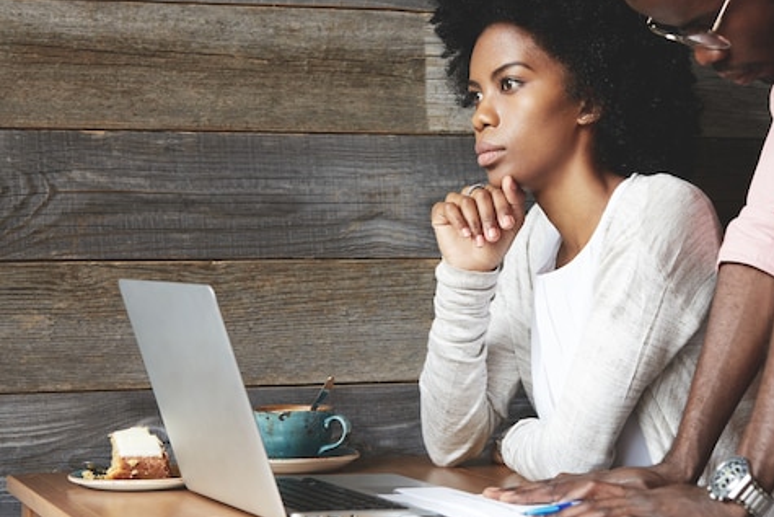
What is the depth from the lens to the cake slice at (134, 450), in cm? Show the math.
Edge pixels: (106, 472), (171, 472)
Real size parallel to the image plane ≈ 8.0 cm
Size in pixels = 171 − 106 = 65 px
Focal length ≈ 2210 px
Distance = focal length × real size / size in pixels = 2210 × 8.0 / 65 = 272.0 cm
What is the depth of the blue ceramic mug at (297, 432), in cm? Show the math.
Edge pixels: (258, 431), (351, 428)
Real size parallel to the image plane ≈ 11.9 cm
Size in pixels = √((351 − 258)² + (431 − 428)²) = 93 px
Distance = focal length × real size / size in pixels = 2210 × 11.9 / 93 = 282.8 cm
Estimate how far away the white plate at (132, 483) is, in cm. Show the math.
Edge pixels: (68, 479), (184, 486)
Real size parallel to the image plane ≈ 14.3 cm
Size in pixels = √((184 − 68)² + (486 − 479)²) = 116 px
Distance = focal length × real size / size in pixels = 2210 × 14.3 / 116 = 272.4 cm
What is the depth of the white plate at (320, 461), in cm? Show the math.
Edge pixels: (271, 469), (359, 457)
Real size parallel to the image plane ≈ 11.4 cm
Size in pixels = √((359 − 271)² + (469 − 457)²) = 89 px
Distance = focal length × real size / size in pixels = 2210 × 11.4 / 89 = 283.1 cm
